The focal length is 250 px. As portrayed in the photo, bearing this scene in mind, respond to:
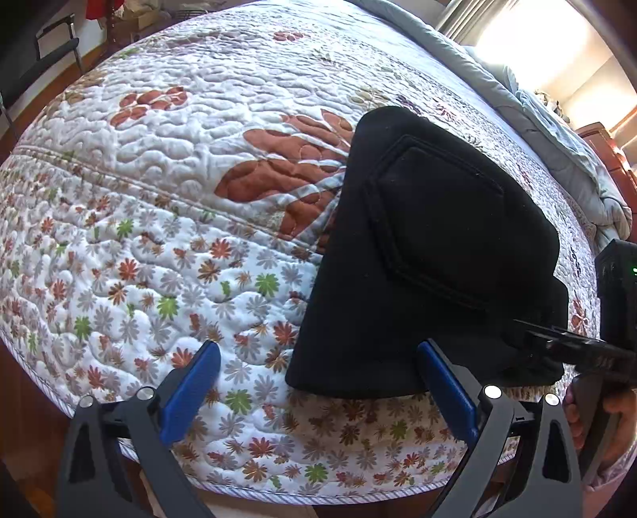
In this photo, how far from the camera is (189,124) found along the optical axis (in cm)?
14.8

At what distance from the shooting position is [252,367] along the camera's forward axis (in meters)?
0.12

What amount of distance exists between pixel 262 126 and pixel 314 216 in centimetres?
8.9

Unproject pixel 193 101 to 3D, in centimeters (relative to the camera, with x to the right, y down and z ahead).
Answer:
(-11.2, -15.3, 15.9)

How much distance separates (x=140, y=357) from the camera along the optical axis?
9.9 centimetres

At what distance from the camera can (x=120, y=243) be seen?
4.51 inches

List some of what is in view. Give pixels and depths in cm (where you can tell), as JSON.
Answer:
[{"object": "black pants", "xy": [430, 255]}, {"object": "patch pocket", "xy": [434, 223]}, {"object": "floral quilt", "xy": [167, 223], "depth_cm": 13.0}, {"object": "grey blanket", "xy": [557, 132]}]

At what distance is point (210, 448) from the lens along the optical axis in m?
0.09

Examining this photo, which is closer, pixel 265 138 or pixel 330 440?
pixel 330 440

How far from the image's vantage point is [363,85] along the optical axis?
0.26 meters

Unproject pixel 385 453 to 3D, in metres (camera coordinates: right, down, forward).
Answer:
(0.043, 0.115, 0.119)

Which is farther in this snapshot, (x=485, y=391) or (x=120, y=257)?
(x=120, y=257)

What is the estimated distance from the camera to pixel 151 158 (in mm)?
132

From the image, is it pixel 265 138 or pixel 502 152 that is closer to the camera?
pixel 265 138

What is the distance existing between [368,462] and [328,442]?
0.03 m

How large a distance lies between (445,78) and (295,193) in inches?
32.19

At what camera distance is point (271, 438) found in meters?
0.11

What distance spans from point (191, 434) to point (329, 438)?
7.6cm
